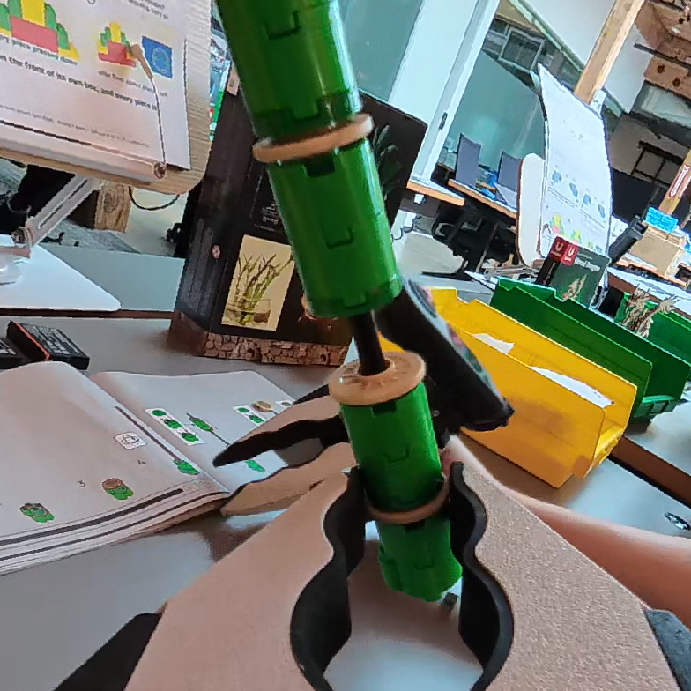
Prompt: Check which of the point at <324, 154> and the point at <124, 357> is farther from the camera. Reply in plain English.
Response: It would be the point at <124, 357>.

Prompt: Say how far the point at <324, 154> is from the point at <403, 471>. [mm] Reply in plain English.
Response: 53 millimetres or so.

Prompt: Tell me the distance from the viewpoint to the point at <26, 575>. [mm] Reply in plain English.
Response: Roughly 355 millimetres from the viewpoint.

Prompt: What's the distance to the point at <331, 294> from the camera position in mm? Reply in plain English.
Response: The depth is 118 millimetres.

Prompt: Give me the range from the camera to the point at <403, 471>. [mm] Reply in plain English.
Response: It's 129 millimetres away.

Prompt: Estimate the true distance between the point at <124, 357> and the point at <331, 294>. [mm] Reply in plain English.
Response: I get 565 millimetres.

